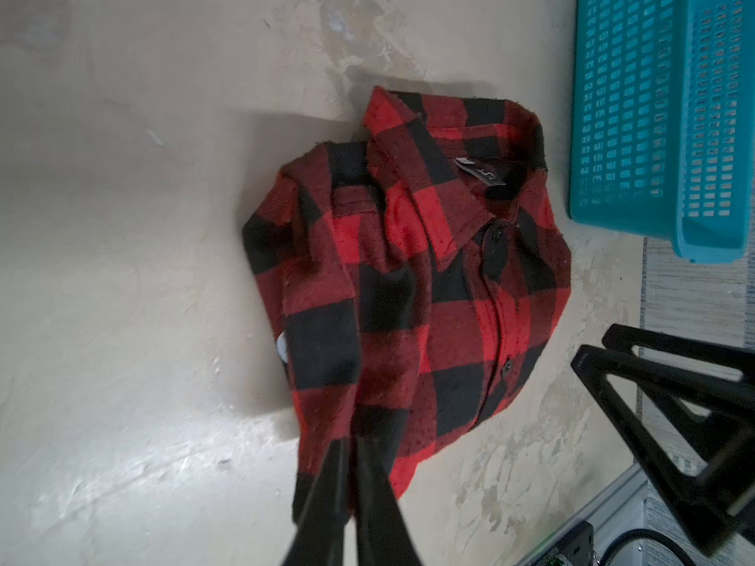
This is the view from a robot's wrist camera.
Would panning the wrist camera slightly left bring the teal plastic basket at [668, 41] nearer the image centre? Return JSON.
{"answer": "no"}
If a grasp were aimed at the exact centre of this view, on which side of the teal plastic basket at [668, 41] would the gripper close, left or right? Return JSON.
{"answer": "left"}
